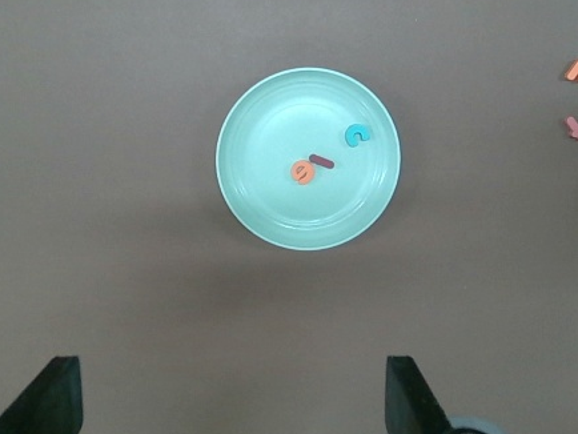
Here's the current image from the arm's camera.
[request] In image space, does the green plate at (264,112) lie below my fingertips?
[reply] no
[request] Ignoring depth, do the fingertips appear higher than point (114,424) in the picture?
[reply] yes
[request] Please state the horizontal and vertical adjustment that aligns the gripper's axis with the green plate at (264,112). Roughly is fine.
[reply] right by 0.01 m, then up by 0.09 m
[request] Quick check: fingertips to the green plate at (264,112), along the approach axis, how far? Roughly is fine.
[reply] 0.41 m
